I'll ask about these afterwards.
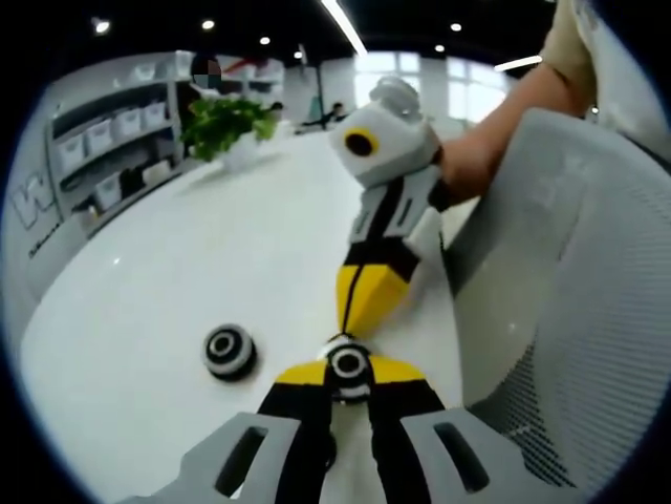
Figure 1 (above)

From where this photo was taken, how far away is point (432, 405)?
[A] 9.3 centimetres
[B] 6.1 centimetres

B

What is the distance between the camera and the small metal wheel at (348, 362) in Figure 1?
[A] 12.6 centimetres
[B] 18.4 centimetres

A

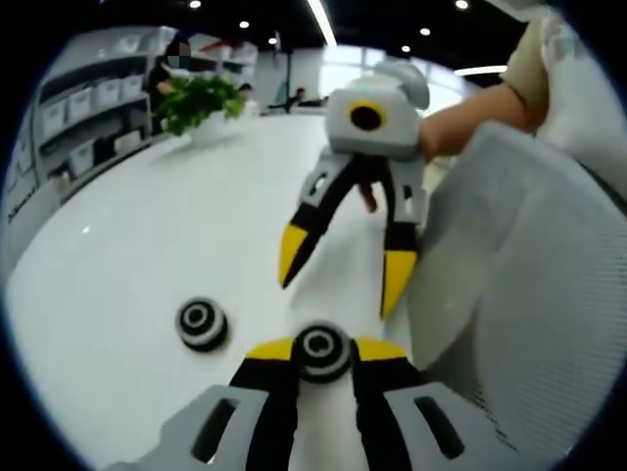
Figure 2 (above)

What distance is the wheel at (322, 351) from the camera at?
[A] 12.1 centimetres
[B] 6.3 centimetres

A

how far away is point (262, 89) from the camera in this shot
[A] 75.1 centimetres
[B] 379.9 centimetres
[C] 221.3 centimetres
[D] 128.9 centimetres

B

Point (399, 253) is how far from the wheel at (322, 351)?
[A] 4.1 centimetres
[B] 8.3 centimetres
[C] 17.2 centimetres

B

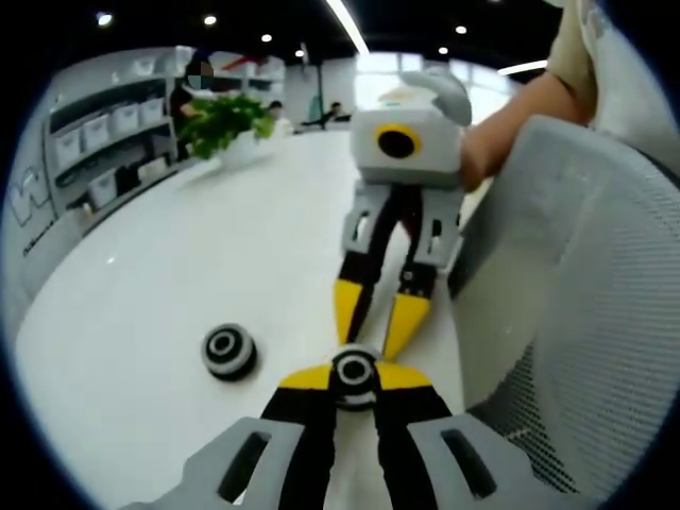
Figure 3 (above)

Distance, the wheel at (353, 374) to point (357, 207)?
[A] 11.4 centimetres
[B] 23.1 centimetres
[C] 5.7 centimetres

A

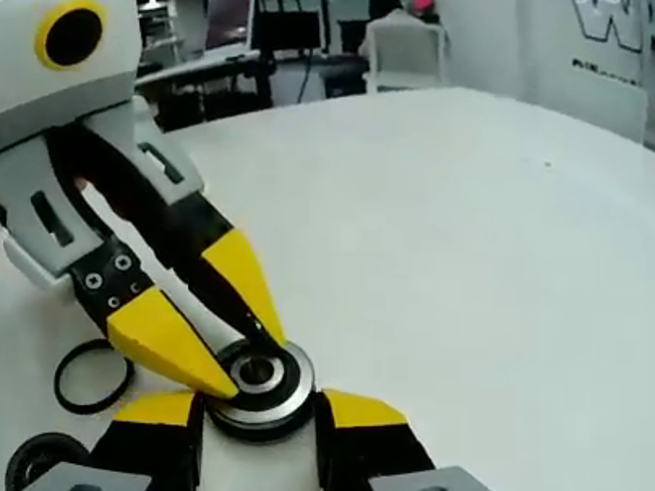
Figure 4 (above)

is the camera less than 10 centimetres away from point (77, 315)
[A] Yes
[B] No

B

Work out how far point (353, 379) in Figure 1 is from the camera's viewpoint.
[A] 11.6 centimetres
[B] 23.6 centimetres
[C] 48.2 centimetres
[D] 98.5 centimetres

A

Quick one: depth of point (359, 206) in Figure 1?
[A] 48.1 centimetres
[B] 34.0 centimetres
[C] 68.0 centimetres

B

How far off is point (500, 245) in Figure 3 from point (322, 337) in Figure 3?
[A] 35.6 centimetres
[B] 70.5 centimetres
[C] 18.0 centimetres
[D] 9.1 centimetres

C

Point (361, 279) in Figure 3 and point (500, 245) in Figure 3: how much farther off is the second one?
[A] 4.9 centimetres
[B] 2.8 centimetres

B

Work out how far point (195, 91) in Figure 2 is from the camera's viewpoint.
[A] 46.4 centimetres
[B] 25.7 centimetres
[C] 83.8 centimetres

A

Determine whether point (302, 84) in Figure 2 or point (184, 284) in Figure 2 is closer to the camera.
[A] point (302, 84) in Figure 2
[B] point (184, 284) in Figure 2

B

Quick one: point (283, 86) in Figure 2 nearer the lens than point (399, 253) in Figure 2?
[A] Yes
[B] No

B

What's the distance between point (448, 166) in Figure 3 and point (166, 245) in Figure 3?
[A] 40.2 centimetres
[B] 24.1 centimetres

A

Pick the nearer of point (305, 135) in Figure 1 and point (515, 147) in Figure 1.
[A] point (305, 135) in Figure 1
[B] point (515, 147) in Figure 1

B

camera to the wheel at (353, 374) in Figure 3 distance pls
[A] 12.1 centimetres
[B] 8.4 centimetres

A

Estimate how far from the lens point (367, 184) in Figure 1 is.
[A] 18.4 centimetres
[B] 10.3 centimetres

A

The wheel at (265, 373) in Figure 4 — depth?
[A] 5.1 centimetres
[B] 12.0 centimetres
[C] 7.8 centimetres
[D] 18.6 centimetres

B

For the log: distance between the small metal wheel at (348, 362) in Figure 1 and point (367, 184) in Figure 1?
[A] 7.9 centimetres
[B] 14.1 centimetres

B

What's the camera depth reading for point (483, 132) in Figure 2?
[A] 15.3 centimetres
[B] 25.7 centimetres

A

